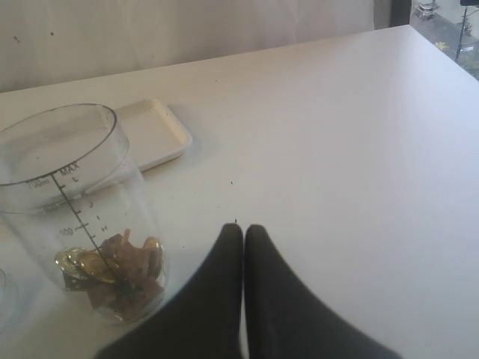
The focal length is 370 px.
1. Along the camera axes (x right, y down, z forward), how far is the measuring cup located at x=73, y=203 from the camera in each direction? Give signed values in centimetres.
(-9.1, 2.3, 20.5)
